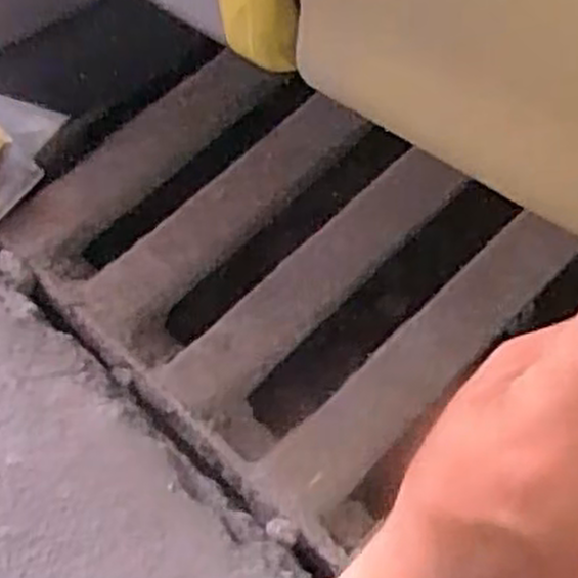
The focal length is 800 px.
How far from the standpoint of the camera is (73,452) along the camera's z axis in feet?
2.22

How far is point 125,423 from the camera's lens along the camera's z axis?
709 millimetres

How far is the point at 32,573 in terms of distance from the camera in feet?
2.00

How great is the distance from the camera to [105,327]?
2.586ft

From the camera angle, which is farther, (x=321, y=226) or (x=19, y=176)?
(x=321, y=226)

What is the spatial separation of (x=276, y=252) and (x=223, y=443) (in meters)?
0.22

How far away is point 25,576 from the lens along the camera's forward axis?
609 millimetres

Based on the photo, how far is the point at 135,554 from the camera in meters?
0.63

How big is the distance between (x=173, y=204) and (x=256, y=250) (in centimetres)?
10.3

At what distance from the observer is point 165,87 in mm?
933

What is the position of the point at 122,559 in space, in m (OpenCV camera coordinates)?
(-0.137, 0.221, 0.629)

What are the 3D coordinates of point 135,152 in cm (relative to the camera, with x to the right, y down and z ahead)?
(-17.1, -14.8, 89.5)

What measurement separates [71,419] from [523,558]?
57.1 centimetres

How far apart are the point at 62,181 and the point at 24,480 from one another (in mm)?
349

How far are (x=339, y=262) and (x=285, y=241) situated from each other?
72 mm

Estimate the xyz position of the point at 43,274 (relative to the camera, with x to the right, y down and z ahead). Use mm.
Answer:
(-252, -14, 808)

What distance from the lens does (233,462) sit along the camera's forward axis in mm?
719

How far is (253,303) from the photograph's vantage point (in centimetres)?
79.3

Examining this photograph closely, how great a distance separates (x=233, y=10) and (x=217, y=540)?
1.482ft
